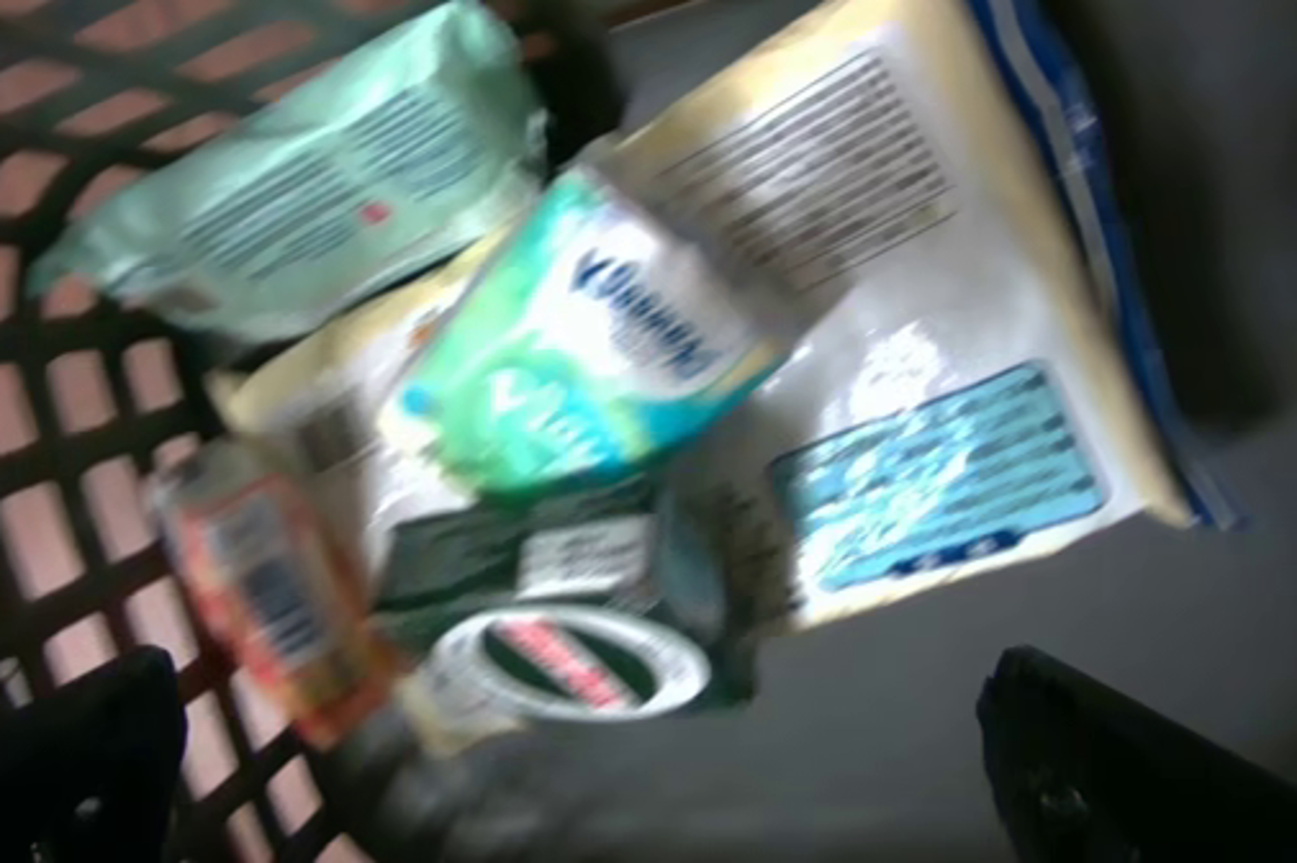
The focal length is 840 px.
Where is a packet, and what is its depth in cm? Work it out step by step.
Pixel: (371, 173)
Edge pixels: (246, 118), (355, 299)
Size in the image = sqrt((355 - 246)**2 + (299 - 118)**2) = 211 px
Actual size ~ 4.8 cm
Distance = focal length * actual size / size in the image = 840 * 4.8 / 211 = 19.1 cm
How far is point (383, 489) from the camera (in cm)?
21.6
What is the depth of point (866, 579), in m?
0.182
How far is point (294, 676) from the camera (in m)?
0.196
